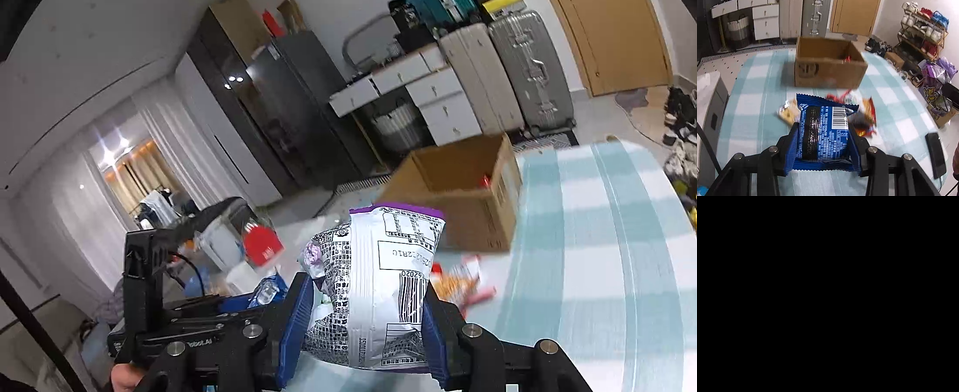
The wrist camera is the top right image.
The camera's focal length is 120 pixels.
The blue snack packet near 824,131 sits 4.3 inches from the camera.
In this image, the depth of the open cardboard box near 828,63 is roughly 14.4 inches.
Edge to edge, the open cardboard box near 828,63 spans 9.2 inches.
